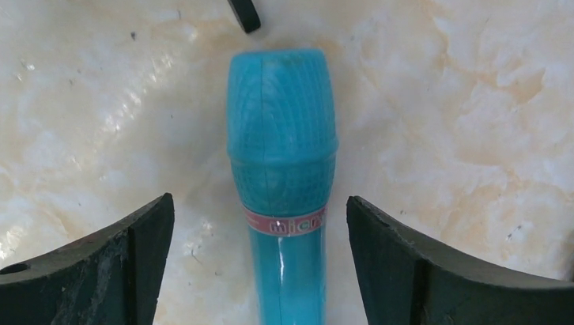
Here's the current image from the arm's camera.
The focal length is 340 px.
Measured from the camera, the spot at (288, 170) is 12.5 centimeters away.
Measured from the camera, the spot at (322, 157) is 12.9 centimeters away.
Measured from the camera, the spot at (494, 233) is 20.7 centimeters away.
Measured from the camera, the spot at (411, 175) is 18.5 centimeters away.
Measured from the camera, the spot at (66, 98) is 14.1 centimeters away.
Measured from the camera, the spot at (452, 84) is 17.4 centimeters away.
